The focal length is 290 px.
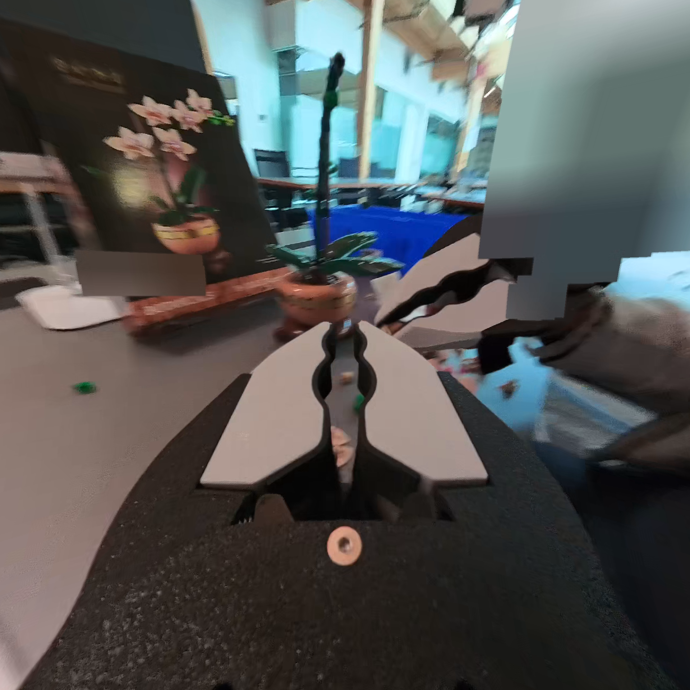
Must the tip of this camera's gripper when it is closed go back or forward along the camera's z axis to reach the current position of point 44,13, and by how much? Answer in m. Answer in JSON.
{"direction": "forward", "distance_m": 0.136}

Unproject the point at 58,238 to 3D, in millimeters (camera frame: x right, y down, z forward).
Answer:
(-1609, -600, 1625)

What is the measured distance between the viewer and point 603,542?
265 millimetres

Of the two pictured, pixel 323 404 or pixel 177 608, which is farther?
pixel 323 404

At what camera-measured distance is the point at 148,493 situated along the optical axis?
0.06 metres

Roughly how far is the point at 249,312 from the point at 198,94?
253mm

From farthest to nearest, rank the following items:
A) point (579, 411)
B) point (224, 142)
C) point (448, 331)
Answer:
point (579, 411), point (224, 142), point (448, 331)

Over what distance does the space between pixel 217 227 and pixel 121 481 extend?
267mm

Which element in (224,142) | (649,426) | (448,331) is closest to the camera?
(448,331)

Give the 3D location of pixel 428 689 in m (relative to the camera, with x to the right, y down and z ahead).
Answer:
(0.010, 0.043, 0.036)

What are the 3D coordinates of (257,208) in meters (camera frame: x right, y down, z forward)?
(-0.112, -0.173, 0.369)

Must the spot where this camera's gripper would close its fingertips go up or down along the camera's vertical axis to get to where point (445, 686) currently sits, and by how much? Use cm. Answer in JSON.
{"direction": "down", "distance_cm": 5.2}

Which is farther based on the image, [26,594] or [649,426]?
[649,426]

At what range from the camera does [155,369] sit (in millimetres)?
272

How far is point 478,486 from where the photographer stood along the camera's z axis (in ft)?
0.21

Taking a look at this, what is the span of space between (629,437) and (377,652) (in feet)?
1.28

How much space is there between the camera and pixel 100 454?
191 mm

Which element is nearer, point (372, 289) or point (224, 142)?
point (224, 142)

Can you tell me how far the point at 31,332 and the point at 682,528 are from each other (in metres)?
0.63

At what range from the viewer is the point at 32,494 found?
0.17 metres

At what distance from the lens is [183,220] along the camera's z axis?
0.30m

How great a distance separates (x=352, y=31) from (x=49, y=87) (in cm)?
703.2

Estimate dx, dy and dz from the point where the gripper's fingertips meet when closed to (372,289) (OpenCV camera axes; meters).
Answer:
(0.047, -0.085, 0.346)

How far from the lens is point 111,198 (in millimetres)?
265

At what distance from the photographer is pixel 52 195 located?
1276 millimetres

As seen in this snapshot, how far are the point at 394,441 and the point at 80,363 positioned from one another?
330 millimetres

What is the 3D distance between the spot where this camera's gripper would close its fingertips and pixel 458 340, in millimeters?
71
